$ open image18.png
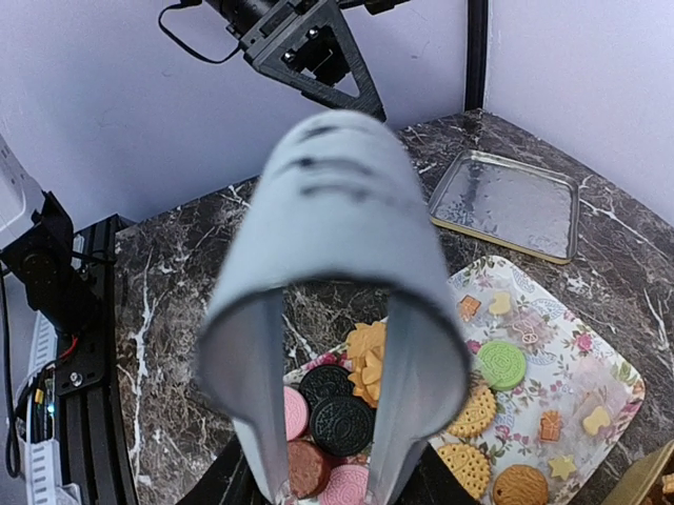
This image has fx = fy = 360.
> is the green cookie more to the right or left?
Right
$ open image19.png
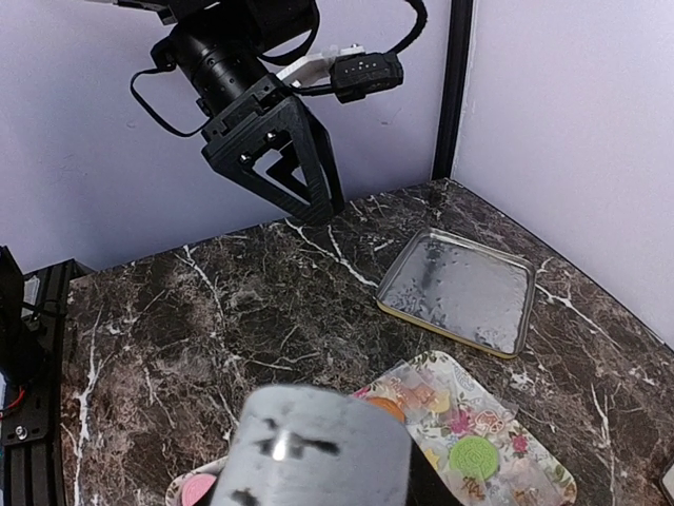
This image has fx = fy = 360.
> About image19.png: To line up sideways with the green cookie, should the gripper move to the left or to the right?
Right
